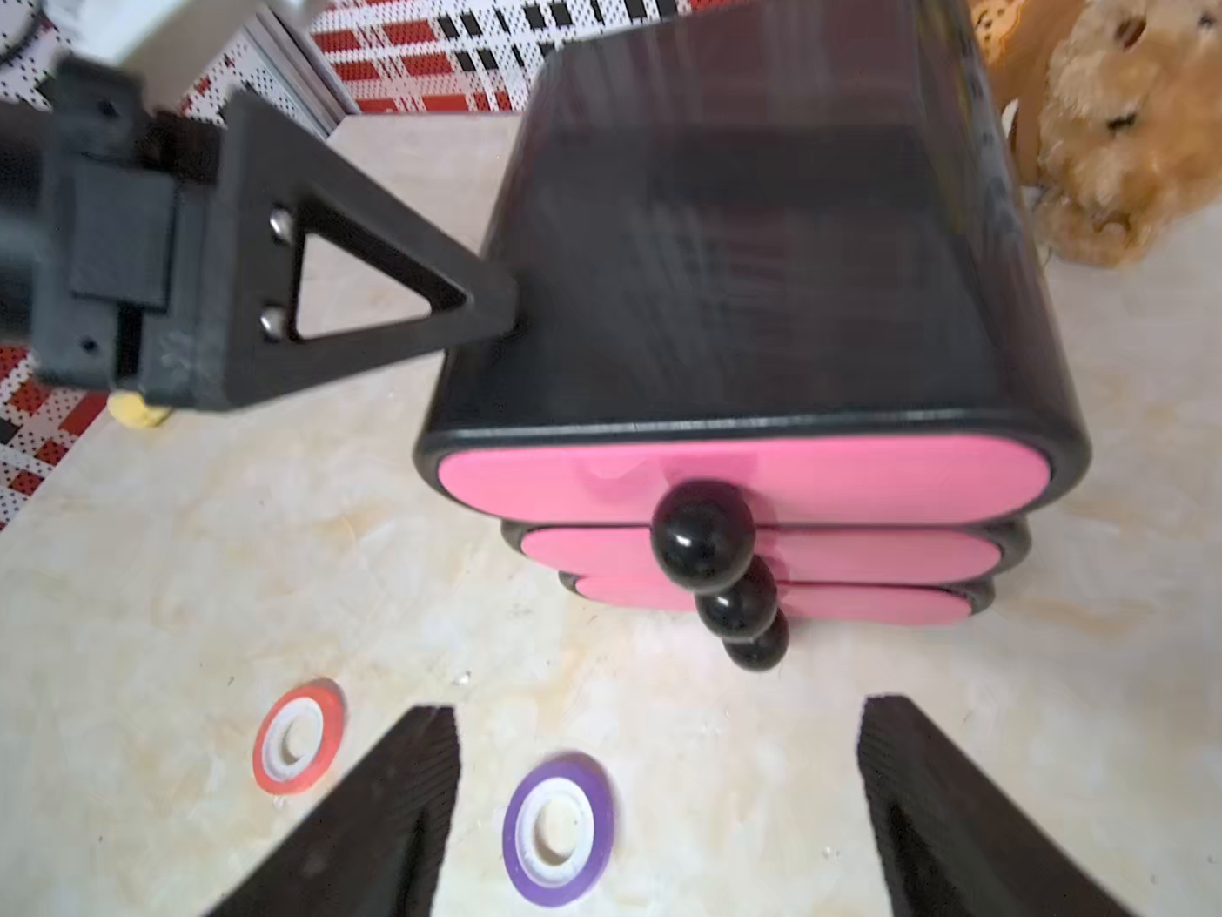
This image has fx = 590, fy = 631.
(1) Would the black knob make it through a 1.3 centimetres-wide passage? Yes or no?
Solution: No.
(2) What's the spatial distance between the black knob at (704, 535) and the drawer at (896, 477)?
Solution: Roughly 5.2 centimetres in a straight line.
(3) The drawer — depth?
Solution: Depth: 15.4 centimetres.
